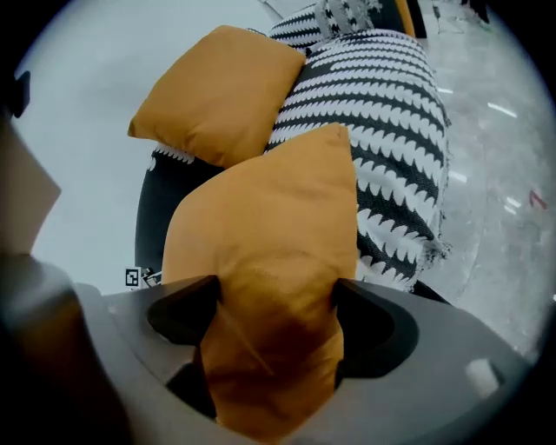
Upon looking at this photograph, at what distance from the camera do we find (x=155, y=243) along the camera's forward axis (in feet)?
1.201

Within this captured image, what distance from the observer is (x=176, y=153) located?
1.070 feet

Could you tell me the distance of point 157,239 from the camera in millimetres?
366
